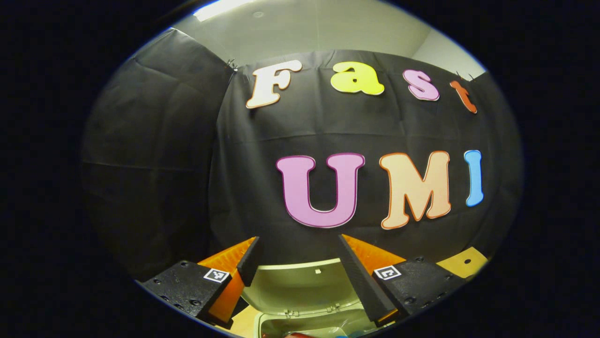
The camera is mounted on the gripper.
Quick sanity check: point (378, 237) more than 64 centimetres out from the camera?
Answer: no
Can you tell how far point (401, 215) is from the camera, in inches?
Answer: roughly 16.9 inches
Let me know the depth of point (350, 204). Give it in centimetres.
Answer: roughly 48.7 centimetres
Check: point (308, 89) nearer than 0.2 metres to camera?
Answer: no
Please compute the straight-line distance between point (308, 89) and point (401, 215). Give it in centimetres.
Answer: roughly 65.4 centimetres
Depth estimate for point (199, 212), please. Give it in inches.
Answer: roughly 19.5 inches
